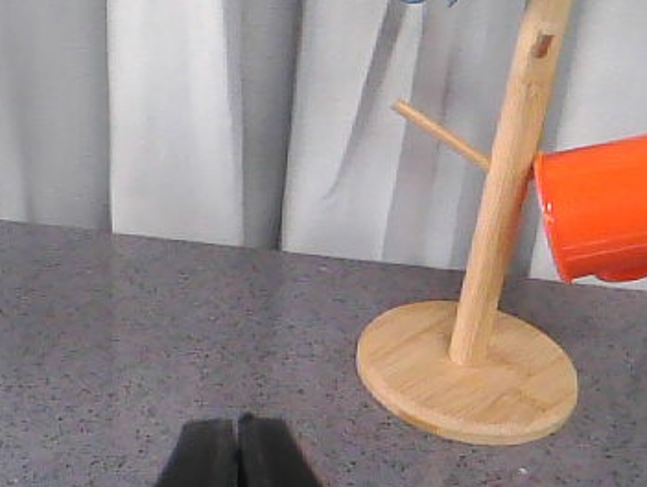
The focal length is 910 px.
The difference in camera distance, the point at <308, 6> minus the point at <513, 447>, is eight centimetres.
The camera depth at the point at <629, 80> is sixty-one centimetres.
The z-distance from the camera to the point at <288, 353> is fifty-seven centimetres.
